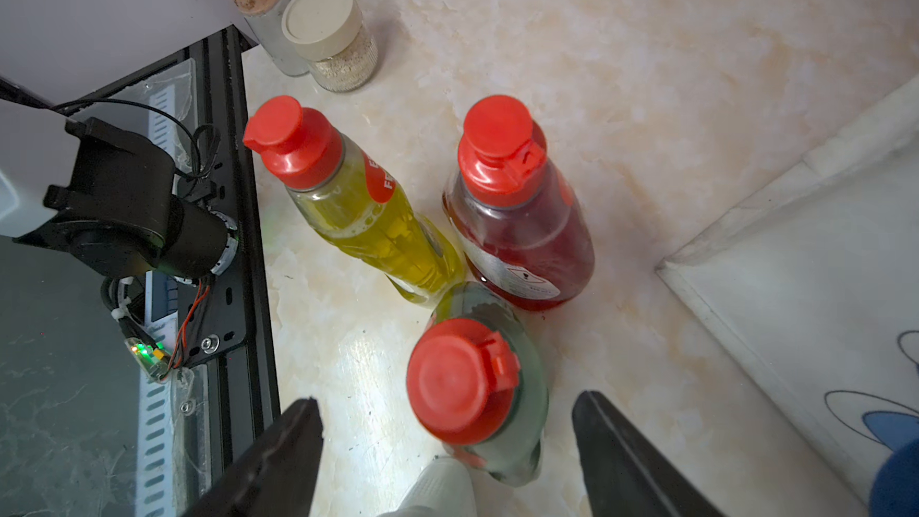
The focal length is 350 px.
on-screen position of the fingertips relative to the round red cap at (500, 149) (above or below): Below.
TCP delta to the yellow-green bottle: Left: 0.04 metres, up: 0.03 metres and forward: 0.08 metres.
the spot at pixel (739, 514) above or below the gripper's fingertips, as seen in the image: Below.
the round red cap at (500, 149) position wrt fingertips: Right: 0.01 metres, up: 0.06 metres and forward: 0.04 metres.
